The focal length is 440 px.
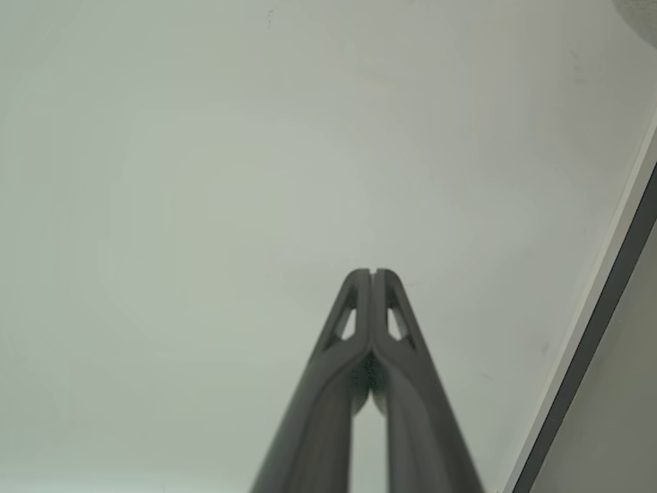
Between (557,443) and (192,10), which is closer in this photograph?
(192,10)

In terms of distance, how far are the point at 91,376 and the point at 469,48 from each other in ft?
2.764

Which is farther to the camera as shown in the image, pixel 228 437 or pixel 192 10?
pixel 228 437

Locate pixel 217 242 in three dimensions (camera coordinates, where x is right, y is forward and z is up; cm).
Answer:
(-17.0, 70.3, 0.6)

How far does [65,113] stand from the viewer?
617 mm

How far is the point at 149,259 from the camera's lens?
722 mm

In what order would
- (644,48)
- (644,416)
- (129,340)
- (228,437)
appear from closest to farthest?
1. (644,48)
2. (644,416)
3. (129,340)
4. (228,437)

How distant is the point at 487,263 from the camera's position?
0.696 metres

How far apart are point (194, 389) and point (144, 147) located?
0.465m

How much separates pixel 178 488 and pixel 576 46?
3.778ft

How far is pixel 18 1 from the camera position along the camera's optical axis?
1.816 feet

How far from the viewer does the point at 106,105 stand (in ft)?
2.001

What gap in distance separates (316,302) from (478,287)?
0.901 feet

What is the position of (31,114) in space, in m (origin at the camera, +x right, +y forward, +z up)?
(-0.390, 0.619, 0.175)

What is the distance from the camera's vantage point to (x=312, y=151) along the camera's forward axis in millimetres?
624

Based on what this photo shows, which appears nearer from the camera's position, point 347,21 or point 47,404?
point 347,21

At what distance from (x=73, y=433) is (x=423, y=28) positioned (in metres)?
0.984

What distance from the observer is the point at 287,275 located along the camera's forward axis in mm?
727

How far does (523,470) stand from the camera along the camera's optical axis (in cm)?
93.0

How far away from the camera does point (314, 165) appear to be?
63.4cm

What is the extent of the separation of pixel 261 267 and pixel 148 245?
0.568 feet

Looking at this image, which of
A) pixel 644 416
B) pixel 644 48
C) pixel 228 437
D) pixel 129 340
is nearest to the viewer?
pixel 644 48

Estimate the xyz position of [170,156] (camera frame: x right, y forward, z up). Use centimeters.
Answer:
(-21.8, 64.0, 12.5)
